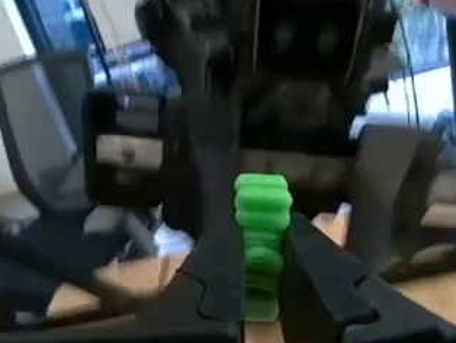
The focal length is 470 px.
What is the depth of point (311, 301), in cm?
7.0
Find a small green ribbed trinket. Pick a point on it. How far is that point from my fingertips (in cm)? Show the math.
Where the fingertips would meet: at (271, 232), depth ~ 10.9 cm
Small green ribbed trinket: at (260, 218), depth ~ 9.6 cm
Forward = object depth - fingertip depth = 9.6 - 10.9 = -1.3 cm
Right of the fingertips ~ -0.3 cm
Down from the fingertips ~ -0.5 cm
Total distance = sqrt(forward**2 + right**2 + down**2) = sqrt((-1.3)**2 + (-0.3)**2 + (-0.5)**2) = 1.4 cm
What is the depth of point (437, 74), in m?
3.23
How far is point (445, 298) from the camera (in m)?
0.55
